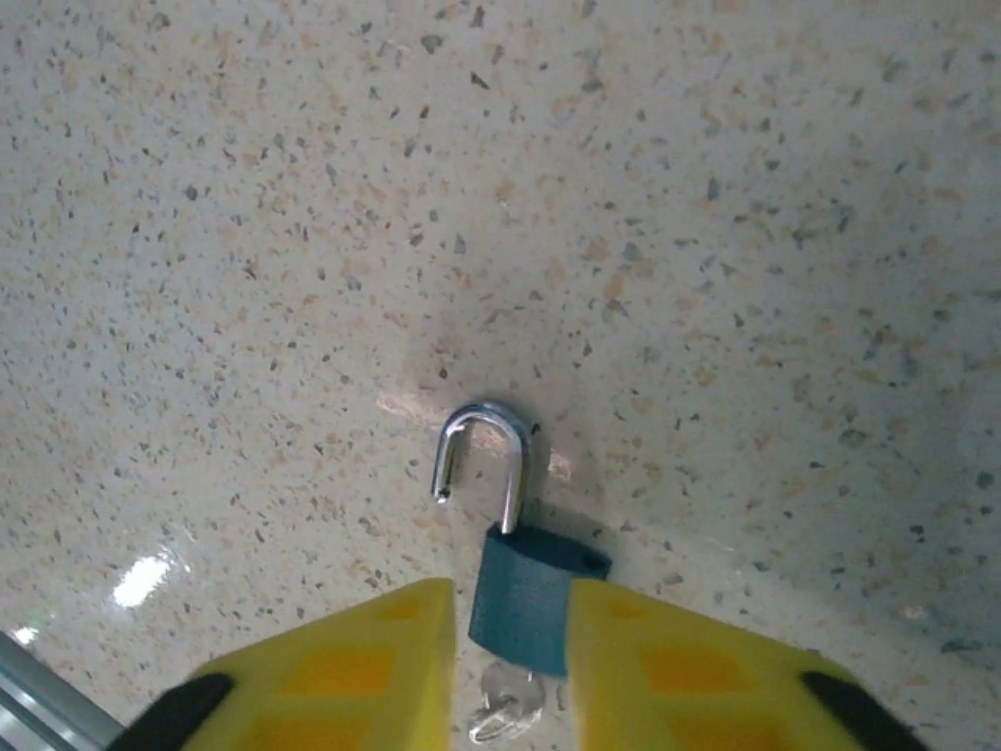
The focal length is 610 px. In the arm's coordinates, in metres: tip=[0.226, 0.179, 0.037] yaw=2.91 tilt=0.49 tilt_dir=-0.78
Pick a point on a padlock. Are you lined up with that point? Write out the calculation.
Padlock: pixel (530, 595)
Going straight down, the gripper lands at: (568, 537)
Gap right in the image: about -0.005 m
Gap up in the image: about -0.009 m
Image right, in the arm's axes = (cos(yaw), sin(yaw)) = (cos(2.91), sin(2.91)) = (-0.973, 0.230)
Image up, in the arm's axes = (-sin(yaw), cos(yaw)) = (-0.230, -0.973)
Move = gap right * image right + gap up * image up = -0.005 * (-0.973, 0.230) + (-0.009) * (-0.230, -0.973) = (0.007, 0.008) m
Goal = tip + move = (0.226, 0.179) + (0.007, 0.008) = (0.233, 0.187) m
Distance to move = sqrt(0.007^2 + 0.008^2) = 0.011 m
Lined up (within 0.02 m)? 0.011 < 0.02, so yes
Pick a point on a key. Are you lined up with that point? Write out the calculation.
Key: pixel (504, 717)
Going straight down, the gripper lands at: (568, 537)
Gap right in the image: about -0.016 m
Gap up in the image: about -0.050 m
Image right, in the arm's axes = (cos(yaw), sin(yaw)) = (cos(2.91), sin(2.91)) = (-0.973, 0.230)
Image up, in the arm's axes = (-sin(yaw), cos(yaw)) = (-0.230, -0.973)
Move = gap right * image right + gap up * image up = -0.016 * (-0.973, 0.230) + (-0.050) * (-0.230, -0.973) = (0.027, 0.045) m
Goal = tip + move = (0.226, 0.179) + (0.027, 0.045) = (0.253, 0.224) m
Distance to move = sqrt(0.027^2 + 0.045^2) = 0.052 m
Lined up (within 0.02 m)? 0.052 >= 0.02, so no
